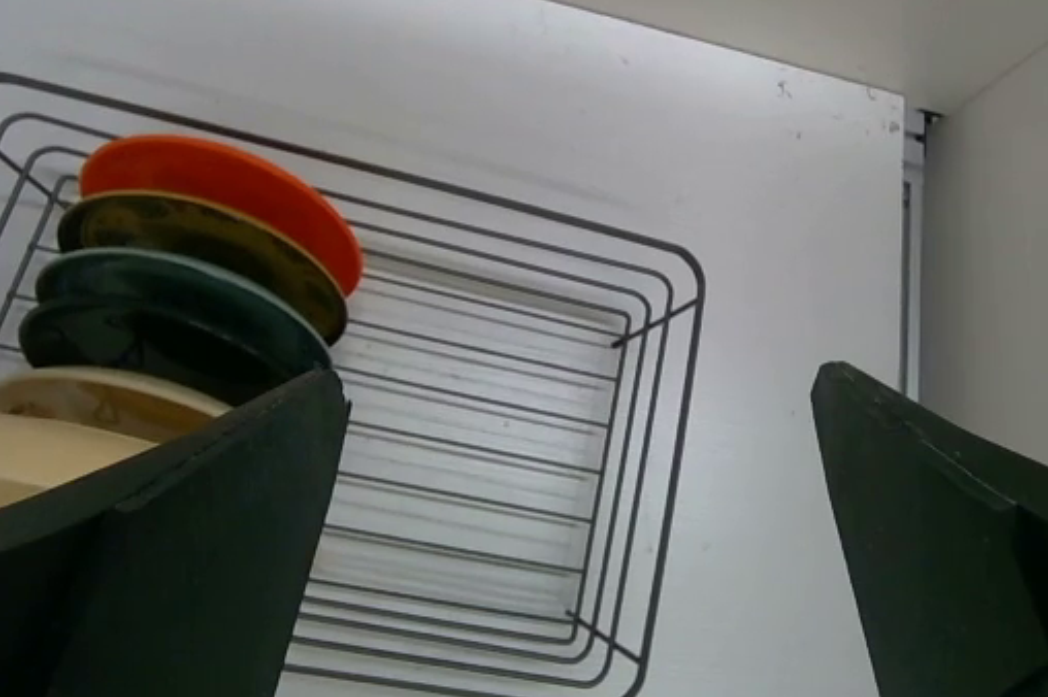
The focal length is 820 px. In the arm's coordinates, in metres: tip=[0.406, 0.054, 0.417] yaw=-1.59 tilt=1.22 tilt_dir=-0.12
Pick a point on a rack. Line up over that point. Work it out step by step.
Rack: at (667, 396)
Spot straight below the gripper: (445, 510)
Error right in the picture ~ 0.147 m
Error up in the picture ~ 0.076 m
Picture right, in the arm's axes = (cos(yaw), sin(yaw)) = (cos(-1.59), sin(-1.59)) = (-0.019, -1.000)
Picture up, in the arm's axes = (-sin(yaw), cos(yaw)) = (1.000, -0.019)
Move = error right * picture right + error up * picture up = 0.147 * (-0.019, -1.000) + 0.076 * (1.000, -0.019) = (0.073, -0.148) m
New position = tip + move = (0.406, 0.054) + (0.073, -0.148) = (0.479, -0.094) m
Length of the move = sqrt(0.073**2 + (-0.148)**2) = 0.165 m
Already lined up (within 0.02 m)? 0.165 >= 0.02, so no
